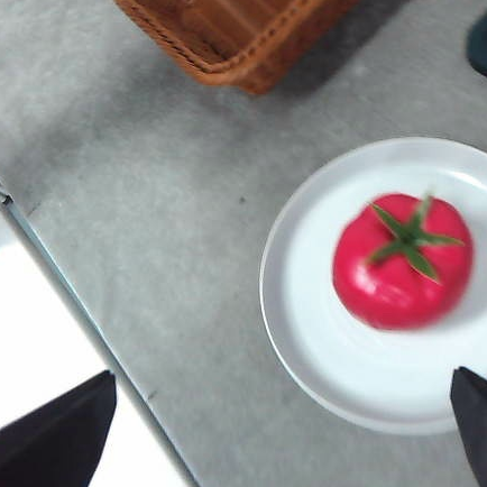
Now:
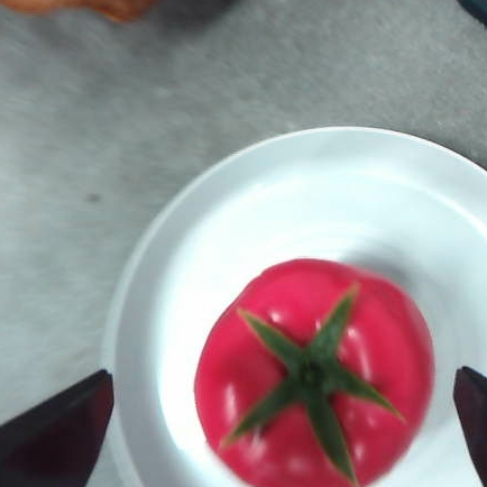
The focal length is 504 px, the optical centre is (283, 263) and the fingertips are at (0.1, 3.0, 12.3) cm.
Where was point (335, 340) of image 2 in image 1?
[422, 222]
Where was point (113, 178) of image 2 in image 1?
[254, 187]
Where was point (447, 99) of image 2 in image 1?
[468, 123]
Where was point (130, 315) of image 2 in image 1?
[272, 259]
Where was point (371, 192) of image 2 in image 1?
[422, 177]
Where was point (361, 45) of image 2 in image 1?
[411, 96]
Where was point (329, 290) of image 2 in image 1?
[415, 202]
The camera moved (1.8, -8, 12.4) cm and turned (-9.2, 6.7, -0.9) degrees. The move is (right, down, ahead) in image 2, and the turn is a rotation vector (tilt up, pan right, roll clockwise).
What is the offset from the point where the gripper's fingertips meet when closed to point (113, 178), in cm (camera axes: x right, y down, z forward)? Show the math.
Same point in image 1: (254, 187)
Lens distortion: small
With the camera's turn undone = (254, 187) rotated by (9.2, -6.7, 0.9) degrees = (194, 99)
Parallax in x = 194 - 113 = 81 px
Pixels from centre = 194 - 283 = -89 px
Depth = (focal length * move right - pixels from centre * move ahead) / parallax = (504 * 1.8 - (-89) * 12.4) / 81 = (907.2 - (-1103.6)) / 81 = 2010.8 / 81 = 24.8 cm
Right of the camera = (x - centre x) * depth / focal length = (113 - 283) * 24.8 / 504 = -8.4 cm
Down from the camera = (y - centre y) * depth / focal length = (178 - 263) * 24.8 / 504 = -4.2 cm
From the fingertips = (right, down, depth) - fingertips = (-8.4, -4.2, 24.8) - (0.1, 3.0, 12.3) = (-8.5, -7.2, 12.5) cm
Would closing now pinch that exact spot? no
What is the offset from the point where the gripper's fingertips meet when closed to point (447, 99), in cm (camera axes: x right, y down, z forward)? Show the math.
Same point in image 1: (468, 123)
Lens distortion: small
With the camera's turn undone = (468, 123) rotated by (9.2, -6.7, 0.9) degrees = (415, 41)
Parallax in y = 41 - 99 = -58 px
Pixels from centre = 41 - 263 = -222 px
Depth = (focal length * move down - pixels from centre * move ahead) / parallax = (504 * (-8) - (-222) * 12.4) / (-58) = (-4032 - (-2752.8)) / (-58) = -1279.2 / (-58) = 22.1 cm
Right of the camera = (x - centre x) * depth / focal length = (447 - 283) * 22.1 / 504 = 7.2 cm
Down from the camera = (y - centre y) * depth / focal length = (99 - 263) * 22.1 / 504 = -7.2 cm
From the fingertips = (right, down, depth) - fingertips = (7.2, -7.2, 22.1) - (0.1, 3.0, 12.3) = (7.1, -10.2, 9.8) cm
Would closing now pinch that exact spot? no
